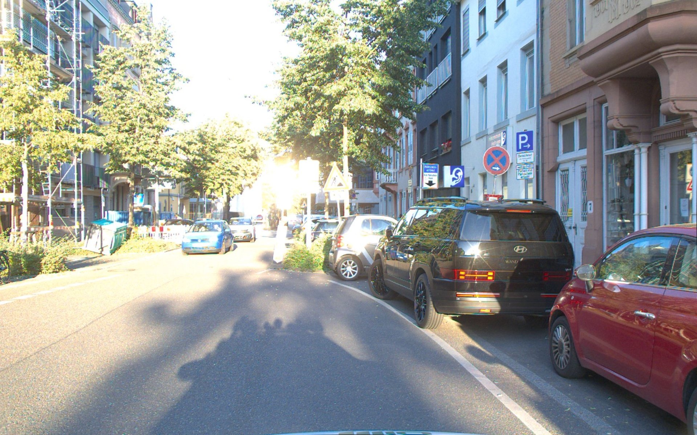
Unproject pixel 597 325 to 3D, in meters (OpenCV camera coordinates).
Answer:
(2.12, 0.93, 5.12)

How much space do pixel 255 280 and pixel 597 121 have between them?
8.66 m

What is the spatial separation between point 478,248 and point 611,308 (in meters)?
2.37

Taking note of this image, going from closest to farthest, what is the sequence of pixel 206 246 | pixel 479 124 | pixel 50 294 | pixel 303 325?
1. pixel 303 325
2. pixel 50 294
3. pixel 479 124
4. pixel 206 246

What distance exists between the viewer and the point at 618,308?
480 cm

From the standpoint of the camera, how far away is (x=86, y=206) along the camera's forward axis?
120 feet

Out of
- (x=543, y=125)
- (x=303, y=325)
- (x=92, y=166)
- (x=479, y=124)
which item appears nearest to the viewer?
(x=303, y=325)

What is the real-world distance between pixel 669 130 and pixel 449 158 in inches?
613

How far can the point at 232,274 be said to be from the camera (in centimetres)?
1548

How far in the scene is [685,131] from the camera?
10.1m

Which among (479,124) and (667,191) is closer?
(667,191)

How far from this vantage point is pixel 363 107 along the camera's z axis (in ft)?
57.9

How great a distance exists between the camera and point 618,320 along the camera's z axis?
4.75m

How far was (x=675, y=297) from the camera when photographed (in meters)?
4.13

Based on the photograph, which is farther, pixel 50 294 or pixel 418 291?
pixel 50 294

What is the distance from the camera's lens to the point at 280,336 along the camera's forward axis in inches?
290

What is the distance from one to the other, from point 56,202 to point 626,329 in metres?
27.8

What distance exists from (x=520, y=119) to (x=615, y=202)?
5432mm

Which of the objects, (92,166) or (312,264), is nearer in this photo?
(312,264)

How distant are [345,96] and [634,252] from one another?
15222mm

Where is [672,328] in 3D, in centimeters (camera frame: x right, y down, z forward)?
(221, 76, 406)

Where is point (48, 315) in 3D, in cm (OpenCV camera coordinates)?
(-468, 148, 897)

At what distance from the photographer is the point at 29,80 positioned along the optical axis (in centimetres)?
1684
